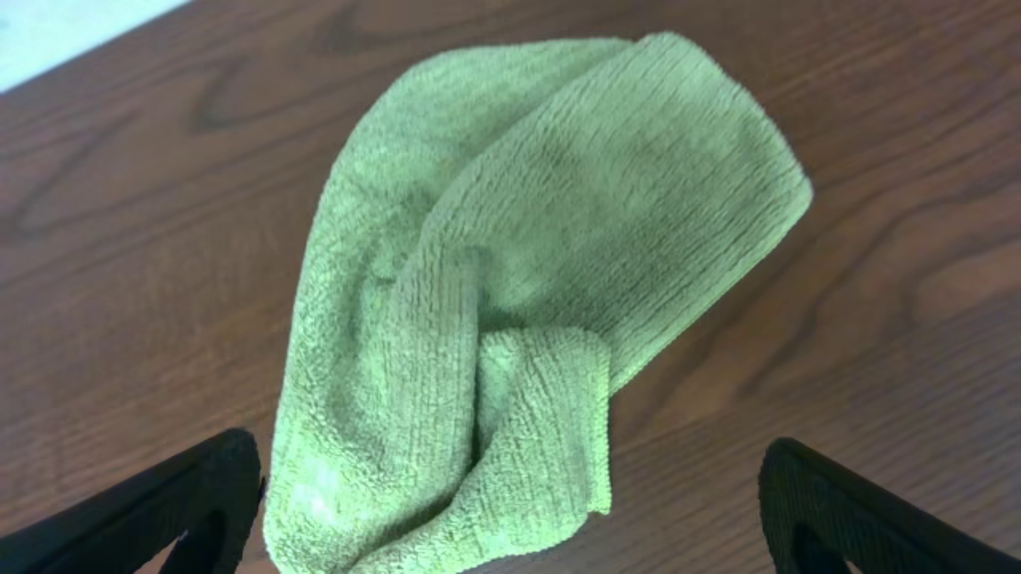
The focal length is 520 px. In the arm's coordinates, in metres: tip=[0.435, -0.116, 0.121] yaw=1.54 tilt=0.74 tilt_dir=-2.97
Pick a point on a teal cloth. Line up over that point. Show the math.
Teal cloth: at (568, 184)
Where the gripper would land: (556, 459)
Offset right in the picture ≈ 0.008 m
Offset up in the picture ≈ 0.108 m
Picture right, in the arm's axes = (cos(yaw), sin(yaw)) = (cos(1.54), sin(1.54)) = (0.031, 1.000)
Picture up, in the arm's axes = (-sin(yaw), cos(yaw)) = (-1.000, 0.031)
Move = offset right · picture right + offset up · picture up = 0.008 · (0.031, 1.000) + 0.108 · (-1.000, 0.031) = (-0.108, 0.011) m
New position = tip + move = (0.435, -0.116) + (-0.108, 0.011) = (0.327, -0.105) m
Distance to move = √((-0.108)² + 0.011²) = 0.109 m
Lined up already (within 0.02 m)? 0.109 ≥ 0.02, so no
